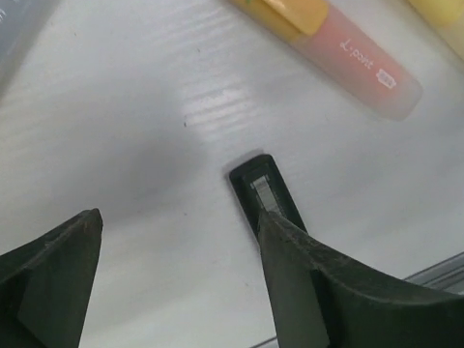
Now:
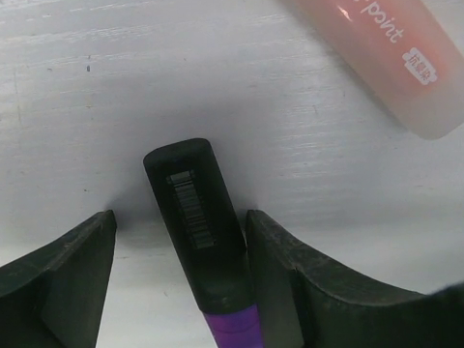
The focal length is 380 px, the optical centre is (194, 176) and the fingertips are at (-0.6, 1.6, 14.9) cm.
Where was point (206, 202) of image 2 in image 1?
[279, 198]
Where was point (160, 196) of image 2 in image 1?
[245, 200]
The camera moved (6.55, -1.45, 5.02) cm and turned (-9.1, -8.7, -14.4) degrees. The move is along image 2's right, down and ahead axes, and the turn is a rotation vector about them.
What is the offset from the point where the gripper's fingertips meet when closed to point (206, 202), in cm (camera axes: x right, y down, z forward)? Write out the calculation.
Same point in image 1: (279, 198)
Lens distortion: small
With the camera's turn undone = (279, 198) rotated by (9.1, 8.7, 14.4) degrees = (341, 167)
Parallax in x = 341 − 206 = 135 px
Pixels from centre = 341 − 194 = 147 px
Depth = (focal length × move right − pixels from centre × move ahead) ÷ parallax = (380 × 6.55 − 147 × 5.02) ÷ 135 = (2489 − 737.94) ÷ 135 = 1751.06 ÷ 135 = 13.0 cm
Right of the camera = (x − centre x) × depth ÷ focal length = (206 − 194) × 13.0 ÷ 380 = 0.4 cm
Down from the camera = (y − centre y) × depth ÷ focal length = (202 − 176) × 13.0 ÷ 380 = 0.9 cm
From the fingertips = (right, down, depth) − fingertips = (0.4, 0.9, 13.0) − (-0.6, 1.6, 14.9) = (1.0, -0.7, -1.9) cm
Would closing now pinch that exact spot? no
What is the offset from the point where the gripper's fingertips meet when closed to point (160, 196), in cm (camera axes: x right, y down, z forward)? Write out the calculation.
Same point in image 1: (245, 200)
Lens distortion: small
With the camera's turn undone = (245, 200) rotated by (9.1, 8.7, 14.4) degrees = (305, 160)
Parallax in x = 305 − 160 = 145 px
Pixels from centre = 305 − 194 = 111 px
Depth = (focal length × move right − pixels from centre × move ahead) ÷ parallax = (380 × 6.55 − 111 × 5.02) ÷ 145 = (2489 − 557.22) ÷ 145 = 1931.78 ÷ 145 = 13.3 cm
Right of the camera = (x − centre x) × depth ÷ focal length = (160 − 194) × 13.3 ÷ 380 = -1.2 cm
Down from the camera = (y − centre y) × depth ÷ focal length = (196 − 176) × 13.3 ÷ 380 = 0.7 cm
From the fingertips = (right, down, depth) − fingertips = (-1.2, 0.7, 13.3) − (-0.6, 1.6, 14.9) = (-0.6, -0.9, -1.6) cm
Would closing now pinch that exact spot? no
